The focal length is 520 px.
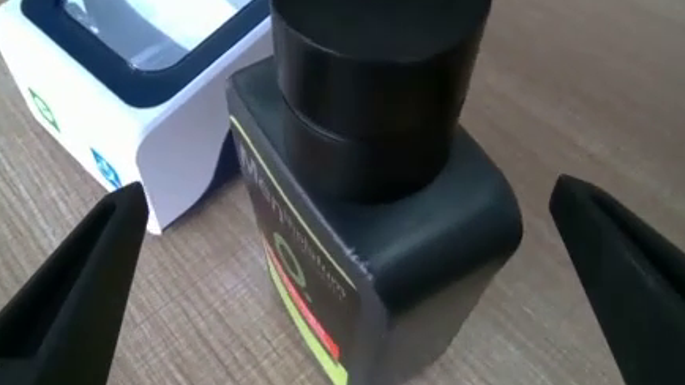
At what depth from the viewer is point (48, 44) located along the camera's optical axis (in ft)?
0.584

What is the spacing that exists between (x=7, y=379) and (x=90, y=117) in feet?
0.417

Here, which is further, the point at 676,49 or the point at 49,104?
the point at 676,49

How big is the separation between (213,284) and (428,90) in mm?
142

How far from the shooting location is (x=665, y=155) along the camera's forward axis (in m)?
0.235

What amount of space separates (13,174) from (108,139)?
7.5 cm

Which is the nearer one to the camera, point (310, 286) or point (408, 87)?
point (408, 87)

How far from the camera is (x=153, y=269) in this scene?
0.651 ft

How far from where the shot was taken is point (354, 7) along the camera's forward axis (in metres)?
0.079

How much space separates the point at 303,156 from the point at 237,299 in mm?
112

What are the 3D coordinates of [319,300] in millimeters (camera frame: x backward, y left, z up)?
(-130, 6, -28)

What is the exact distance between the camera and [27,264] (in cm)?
19.5

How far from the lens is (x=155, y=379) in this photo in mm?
176

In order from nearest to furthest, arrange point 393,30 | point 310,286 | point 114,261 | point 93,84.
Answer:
1. point 393,30
2. point 114,261
3. point 310,286
4. point 93,84

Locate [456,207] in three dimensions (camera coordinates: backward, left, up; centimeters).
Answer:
(-10.4, -2.3, -0.3)

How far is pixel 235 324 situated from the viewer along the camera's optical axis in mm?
189

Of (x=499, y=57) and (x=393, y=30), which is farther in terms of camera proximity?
(x=499, y=57)

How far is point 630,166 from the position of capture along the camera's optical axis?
0.232 m

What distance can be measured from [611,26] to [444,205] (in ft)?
0.723

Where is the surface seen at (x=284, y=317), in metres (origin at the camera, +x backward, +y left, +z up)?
(-0.192, 0.022, -0.048)

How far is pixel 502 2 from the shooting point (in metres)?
0.280

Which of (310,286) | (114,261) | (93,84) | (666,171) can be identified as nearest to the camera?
(114,261)

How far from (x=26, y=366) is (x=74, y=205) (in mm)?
157
